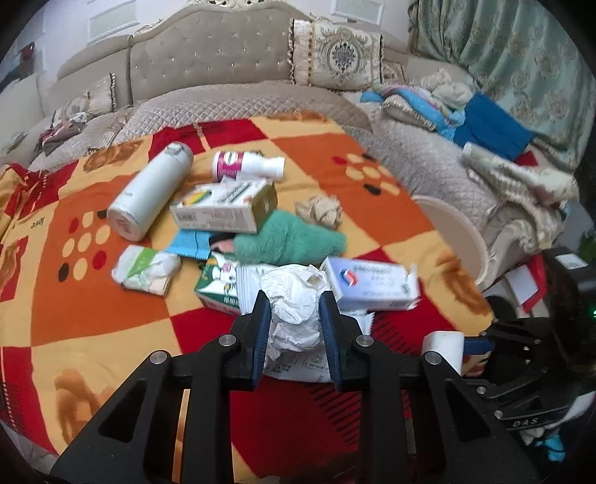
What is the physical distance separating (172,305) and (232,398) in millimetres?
114

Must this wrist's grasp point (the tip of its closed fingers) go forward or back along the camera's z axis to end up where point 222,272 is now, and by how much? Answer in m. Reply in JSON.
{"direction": "forward", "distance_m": 0.074}

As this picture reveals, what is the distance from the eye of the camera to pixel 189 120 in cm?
86.1

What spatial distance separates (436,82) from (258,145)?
4.382 ft

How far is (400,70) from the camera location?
4.528 ft

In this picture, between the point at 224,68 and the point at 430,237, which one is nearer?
the point at 430,237

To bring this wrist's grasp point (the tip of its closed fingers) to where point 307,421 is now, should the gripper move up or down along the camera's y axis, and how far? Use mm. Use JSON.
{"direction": "down", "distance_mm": 123}

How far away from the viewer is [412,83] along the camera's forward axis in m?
1.16

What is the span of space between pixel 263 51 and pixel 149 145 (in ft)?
3.98

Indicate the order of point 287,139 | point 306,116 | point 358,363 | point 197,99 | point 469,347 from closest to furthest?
point 358,363 → point 469,347 → point 287,139 → point 306,116 → point 197,99

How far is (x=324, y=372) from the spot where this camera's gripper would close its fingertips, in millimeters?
80

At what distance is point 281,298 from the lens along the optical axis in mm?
118

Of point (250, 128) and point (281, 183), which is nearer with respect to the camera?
point (281, 183)

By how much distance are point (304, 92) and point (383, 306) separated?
4.102 feet

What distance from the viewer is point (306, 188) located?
350mm

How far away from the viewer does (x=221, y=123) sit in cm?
49.7

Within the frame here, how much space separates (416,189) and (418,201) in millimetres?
530

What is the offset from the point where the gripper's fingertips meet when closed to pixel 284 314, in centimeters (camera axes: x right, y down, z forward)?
(-0.5, 0.2, -1.4)

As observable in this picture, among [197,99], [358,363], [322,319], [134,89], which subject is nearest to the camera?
[358,363]

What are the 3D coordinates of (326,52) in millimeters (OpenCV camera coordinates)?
(197, -1210, 1073)

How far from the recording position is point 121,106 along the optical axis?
103.7 cm

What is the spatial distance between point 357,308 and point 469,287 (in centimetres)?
21.0

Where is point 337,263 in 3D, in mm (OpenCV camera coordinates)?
(38, 18, 204)

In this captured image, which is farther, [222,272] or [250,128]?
[250,128]

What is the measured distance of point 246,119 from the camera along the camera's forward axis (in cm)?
51.6

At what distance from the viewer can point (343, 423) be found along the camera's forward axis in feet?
0.52

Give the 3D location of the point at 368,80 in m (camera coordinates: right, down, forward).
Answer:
(0.517, -1.143, 1.259)
